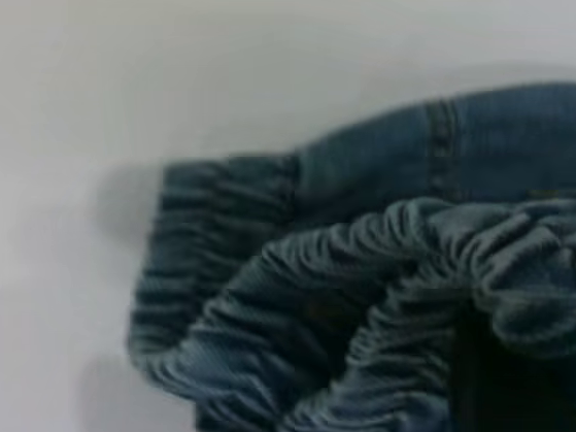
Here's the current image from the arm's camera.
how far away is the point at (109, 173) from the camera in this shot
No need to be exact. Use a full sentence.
By my estimate, the point at (109, 173) is 226 millimetres from the camera.
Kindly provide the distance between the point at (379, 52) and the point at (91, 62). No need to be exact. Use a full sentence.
A string stretched from the point at (379, 52) to the point at (91, 62) would measure 107 millimetres.
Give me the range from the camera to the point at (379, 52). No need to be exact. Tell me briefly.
The depth of the point at (379, 52) is 242 millimetres.
